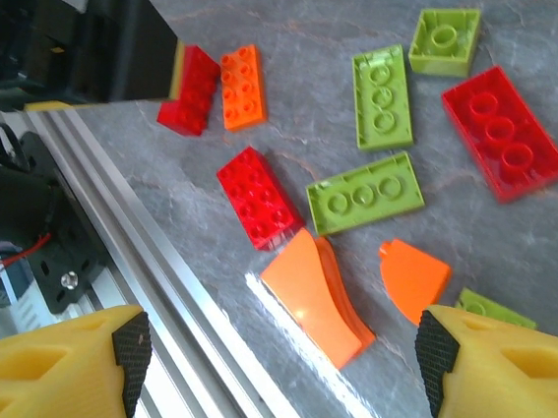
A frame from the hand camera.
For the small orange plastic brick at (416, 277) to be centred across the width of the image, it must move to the left.
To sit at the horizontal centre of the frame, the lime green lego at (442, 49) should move left.
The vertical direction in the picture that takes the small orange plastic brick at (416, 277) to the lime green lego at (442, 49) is up.
